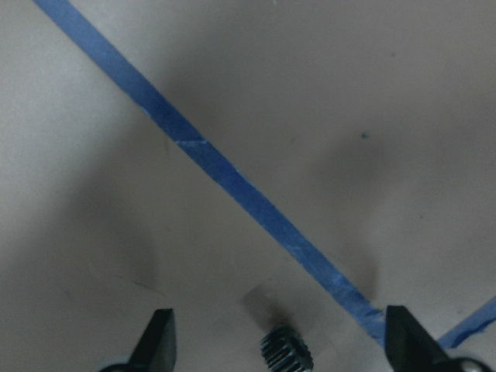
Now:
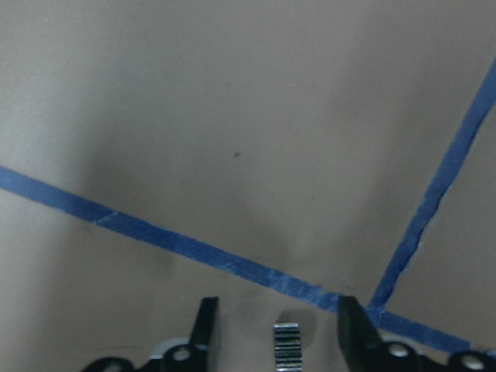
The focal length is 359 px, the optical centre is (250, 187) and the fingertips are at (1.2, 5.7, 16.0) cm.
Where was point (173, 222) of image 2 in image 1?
[260, 177]
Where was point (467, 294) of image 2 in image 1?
out of view
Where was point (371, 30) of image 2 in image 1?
out of view
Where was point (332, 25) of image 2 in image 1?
out of view
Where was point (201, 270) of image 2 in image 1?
[265, 242]
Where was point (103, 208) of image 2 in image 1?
[193, 131]
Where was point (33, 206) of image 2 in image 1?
[119, 95]
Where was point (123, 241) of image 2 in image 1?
[198, 175]
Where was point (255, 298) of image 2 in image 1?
[307, 295]
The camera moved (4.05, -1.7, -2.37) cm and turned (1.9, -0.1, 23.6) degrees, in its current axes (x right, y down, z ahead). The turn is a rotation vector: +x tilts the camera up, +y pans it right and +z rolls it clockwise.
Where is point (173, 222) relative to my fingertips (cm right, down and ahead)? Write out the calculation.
Same point in image 1: (260, 177)
Lens distortion: small
Without the rotation = (260, 177) rotated by (-1.9, 0.1, -23.6) degrees = (258, 185)
Disparity in x = 258 − 173 = 85 px
Pixels from centre = 258 − 250 = 8 px
Depth = (focal length × move right − pixels from centre × move ahead) ÷ disparity = (359 × 4.05 − 8 × (-2.37)) ÷ 85 = (1453.95 − (-18.96)) ÷ 85 = 1472.91 ÷ 85 = 17.3 cm
Right of the camera = (x − centre x) × depth ÷ focal length = (173 − 250) × 17.3 ÷ 359 = -3.7 cm
Down from the camera = (y − centre y) × depth ÷ focal length = (222 − 187) × 17.3 ÷ 359 = 1.7 cm
Offset = (right, down, depth) − fingertips = (-3.7, 1.7, 17.3) − (1.2, 5.7, 16.0) = (-4.9, -4.0, 1.3) cm
Would closing now pinch that exact spot? no
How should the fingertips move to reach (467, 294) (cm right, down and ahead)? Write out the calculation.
Same point in image 1: out of view, so can't triangulate
Estimated depth ≈ 18.0 cm
Right of the camera = (x − centre x) × depth ÷ focal length = (467 − 250) × 18.0 ÷ 359 = 10.9 cm
Down from the camera = (y − centre y) × depth ÷ focal length = (294 − 187) × 18.0 ÷ 359 = 5.4 cm
Offset = (right, down, depth) − fingertips = (10.9, 5.4, 18.0) − (1.2, 5.7, 16.0) = (9.7, -0.3, 2.0) cm
Would closing now pinch that exact spot? no
